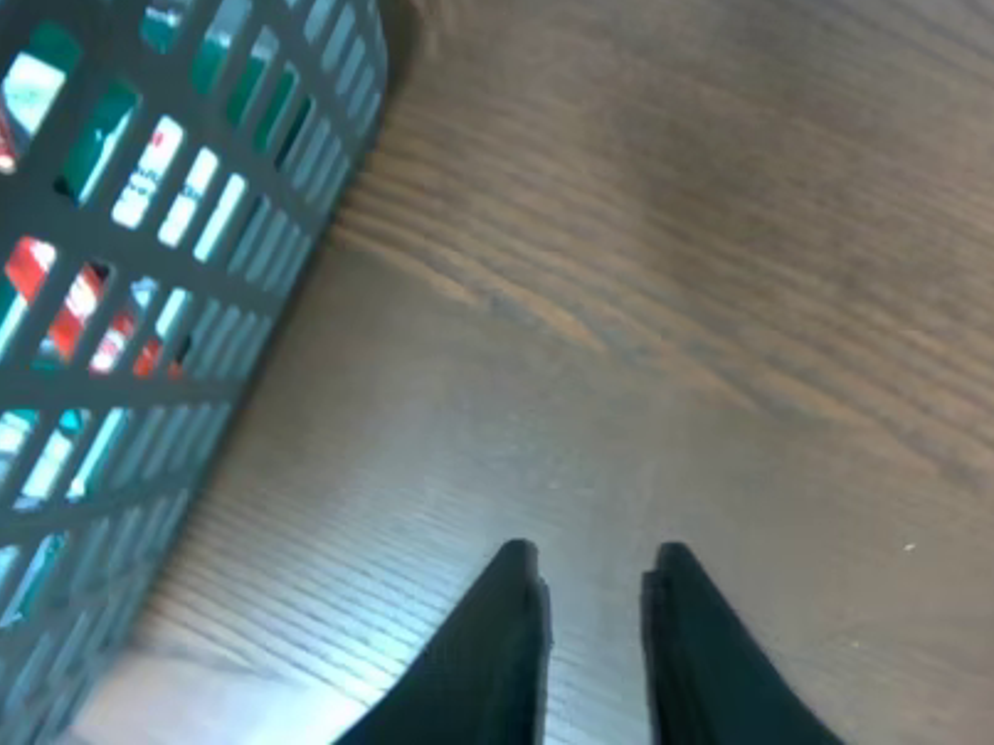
To point the jaws dead-on at the grey plastic lattice basket at (97, 225), how much should they move horizontally and vertically in the gripper's own frame? No need to be exact.
Left: 11 centimetres, then up: 1 centimetre.
what's the forward distance to the grey plastic lattice basket at (97, 225) from the fingertips along the tool axis
No need to be exact.
9 centimetres.
